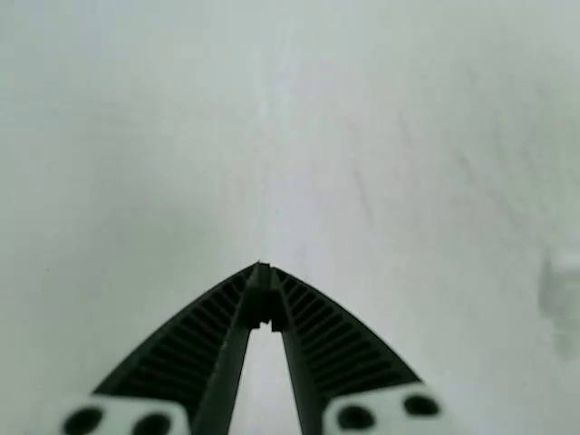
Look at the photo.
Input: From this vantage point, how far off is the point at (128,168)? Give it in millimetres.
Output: 263
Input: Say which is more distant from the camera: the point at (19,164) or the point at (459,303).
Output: point at (19,164)
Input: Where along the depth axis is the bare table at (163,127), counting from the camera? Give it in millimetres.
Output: 266
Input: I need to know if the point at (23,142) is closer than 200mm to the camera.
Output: No
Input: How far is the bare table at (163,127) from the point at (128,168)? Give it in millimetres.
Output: 35
